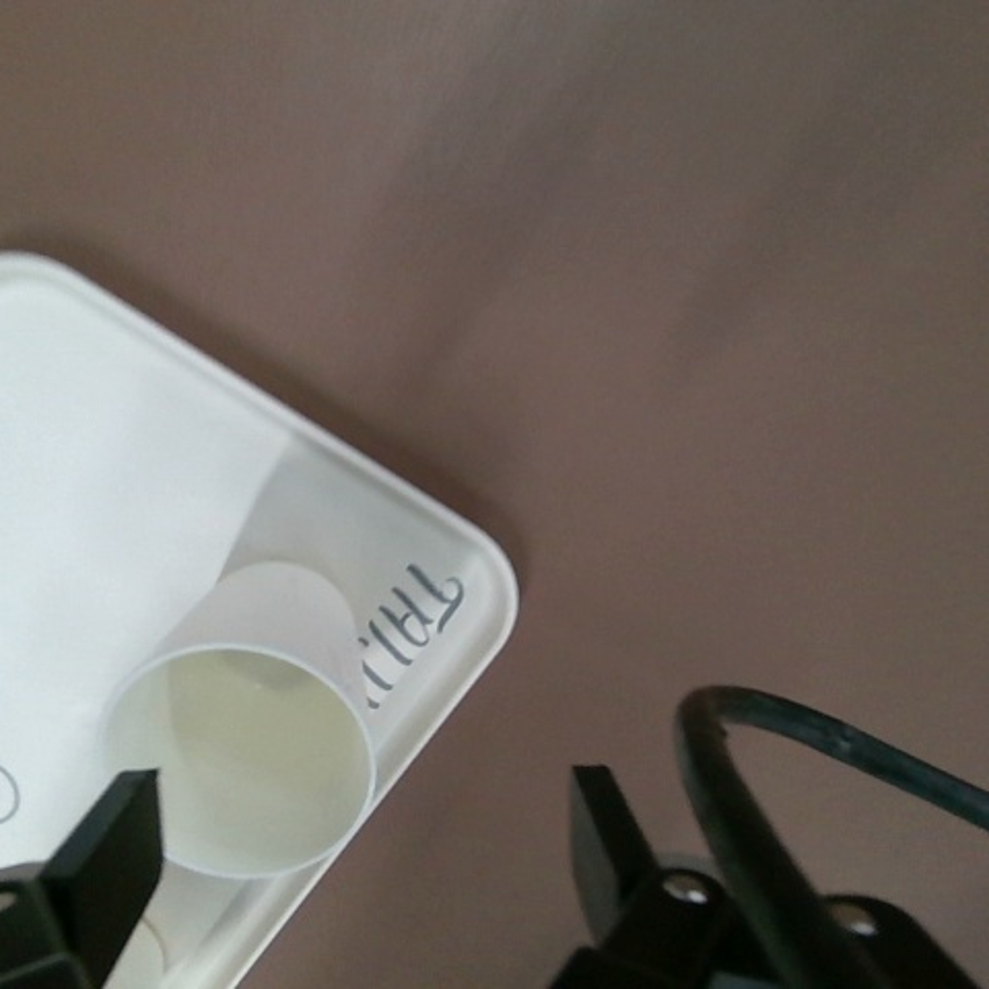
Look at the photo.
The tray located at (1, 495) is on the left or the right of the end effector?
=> Left
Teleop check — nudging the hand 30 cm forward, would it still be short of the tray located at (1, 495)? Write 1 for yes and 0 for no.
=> 0
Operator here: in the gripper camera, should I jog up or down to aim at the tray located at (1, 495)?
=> Up
